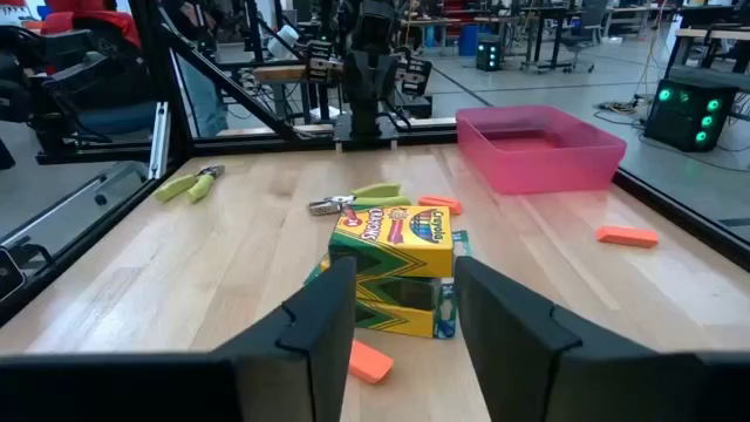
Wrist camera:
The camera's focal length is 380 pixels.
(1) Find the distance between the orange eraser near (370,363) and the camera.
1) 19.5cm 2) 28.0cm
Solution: 2
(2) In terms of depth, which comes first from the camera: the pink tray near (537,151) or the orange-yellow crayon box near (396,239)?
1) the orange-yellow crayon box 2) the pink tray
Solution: 1
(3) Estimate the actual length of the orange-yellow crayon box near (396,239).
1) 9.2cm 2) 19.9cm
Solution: 1
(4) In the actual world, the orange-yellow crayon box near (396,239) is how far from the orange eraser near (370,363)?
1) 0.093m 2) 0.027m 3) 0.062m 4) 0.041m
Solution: 1
